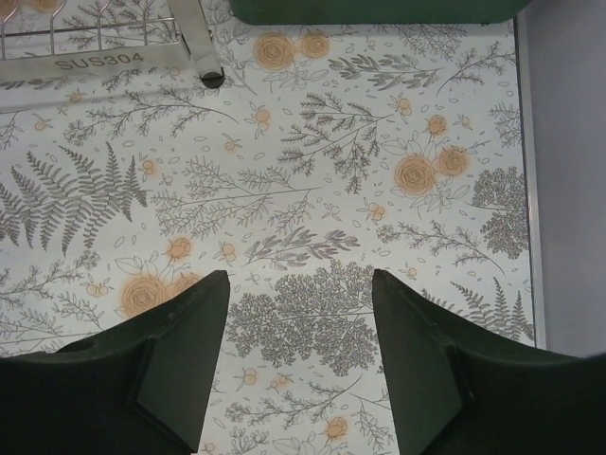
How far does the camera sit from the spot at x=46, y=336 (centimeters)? 33.3 centimeters
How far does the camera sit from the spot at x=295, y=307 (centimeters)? 34.7 centimeters
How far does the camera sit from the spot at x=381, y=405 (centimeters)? 34.7 centimeters
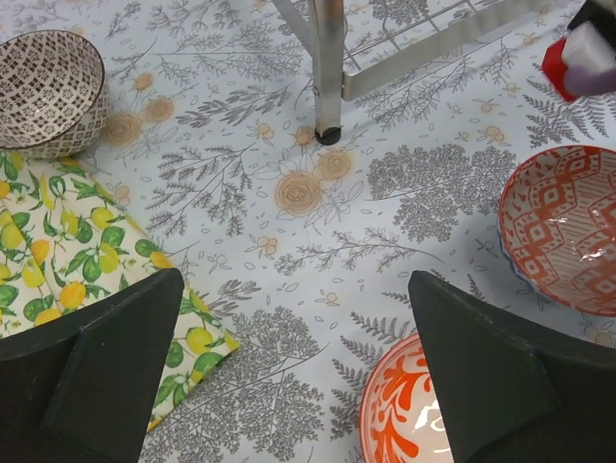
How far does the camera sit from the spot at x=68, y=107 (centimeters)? 36.1 centimeters
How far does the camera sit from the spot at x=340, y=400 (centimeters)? 28.2 centimeters
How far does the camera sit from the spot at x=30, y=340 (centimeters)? 7.9 centimeters
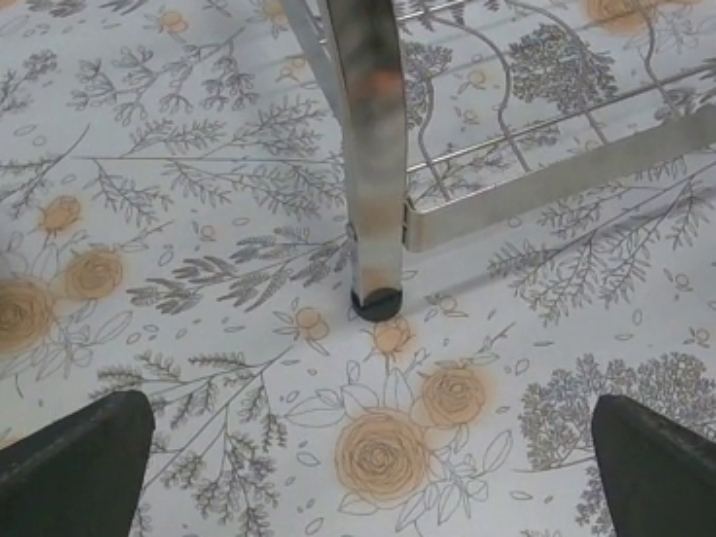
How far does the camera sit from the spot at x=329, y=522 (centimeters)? 30.4 centimeters
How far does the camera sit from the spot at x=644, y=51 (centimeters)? 41.9 centimeters
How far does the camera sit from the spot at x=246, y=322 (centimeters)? 34.8 centimeters
